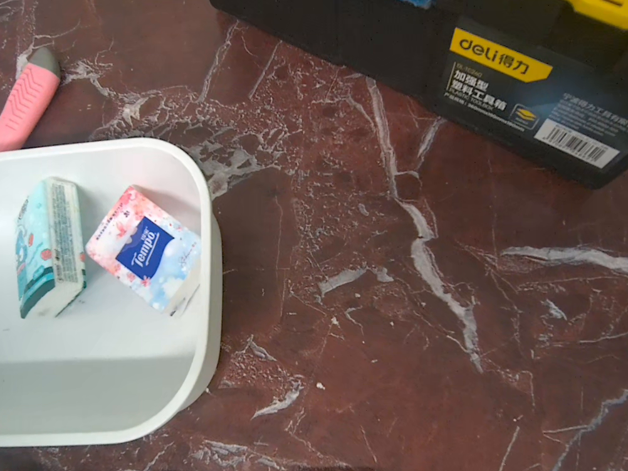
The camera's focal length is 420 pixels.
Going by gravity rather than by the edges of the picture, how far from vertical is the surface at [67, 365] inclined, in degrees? Around 87 degrees.
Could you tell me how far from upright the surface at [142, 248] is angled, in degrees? Around 86 degrees.
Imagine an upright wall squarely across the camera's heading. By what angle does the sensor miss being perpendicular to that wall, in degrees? Around 21 degrees.
